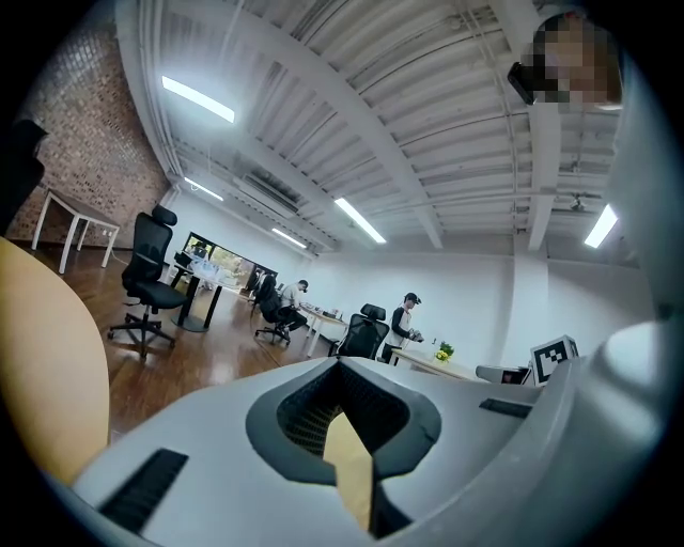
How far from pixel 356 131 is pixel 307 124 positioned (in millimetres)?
796

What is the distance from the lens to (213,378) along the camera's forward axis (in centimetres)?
102.9

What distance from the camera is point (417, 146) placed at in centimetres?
145.5

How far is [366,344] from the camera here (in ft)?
6.164

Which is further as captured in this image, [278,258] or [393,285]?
[278,258]

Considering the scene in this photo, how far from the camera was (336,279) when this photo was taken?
4.588 metres

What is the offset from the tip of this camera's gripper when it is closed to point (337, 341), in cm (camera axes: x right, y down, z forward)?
(-3.9, 75.2, 170.7)

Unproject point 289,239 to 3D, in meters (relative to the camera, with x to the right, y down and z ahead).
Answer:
(-1.600, -1.055, 4.920)

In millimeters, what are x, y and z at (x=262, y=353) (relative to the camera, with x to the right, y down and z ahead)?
(-1071, 1110, 1981)

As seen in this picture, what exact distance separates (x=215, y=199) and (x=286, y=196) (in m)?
2.208

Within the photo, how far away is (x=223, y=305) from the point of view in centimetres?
316.7

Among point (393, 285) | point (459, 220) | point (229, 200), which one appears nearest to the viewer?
point (459, 220)

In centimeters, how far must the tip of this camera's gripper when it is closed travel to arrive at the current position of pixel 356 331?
200.4

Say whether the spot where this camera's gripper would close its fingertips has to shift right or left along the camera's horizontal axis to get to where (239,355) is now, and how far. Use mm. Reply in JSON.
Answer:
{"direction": "left", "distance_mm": 1211}

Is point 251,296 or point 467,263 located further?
point 251,296

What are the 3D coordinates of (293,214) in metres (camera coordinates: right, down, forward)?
(-1.047, -1.333, 3.452)

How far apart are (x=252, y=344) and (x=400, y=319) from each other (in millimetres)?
2137

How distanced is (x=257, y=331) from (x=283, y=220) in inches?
121.44

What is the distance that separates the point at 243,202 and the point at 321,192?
2.764 metres

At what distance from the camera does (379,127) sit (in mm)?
1321

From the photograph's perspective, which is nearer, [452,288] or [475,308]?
[475,308]

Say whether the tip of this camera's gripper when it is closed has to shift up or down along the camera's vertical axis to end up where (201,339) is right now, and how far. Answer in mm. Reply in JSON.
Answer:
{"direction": "down", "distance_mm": 733}

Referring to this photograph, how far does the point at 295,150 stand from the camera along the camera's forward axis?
2048 millimetres

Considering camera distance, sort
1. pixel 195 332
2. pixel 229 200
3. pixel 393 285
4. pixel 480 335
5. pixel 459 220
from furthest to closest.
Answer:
1. pixel 229 200
2. pixel 393 285
3. pixel 459 220
4. pixel 480 335
5. pixel 195 332

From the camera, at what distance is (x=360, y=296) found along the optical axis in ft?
12.347

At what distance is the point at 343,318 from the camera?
3867 millimetres

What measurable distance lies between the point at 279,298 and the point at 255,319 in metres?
1.241
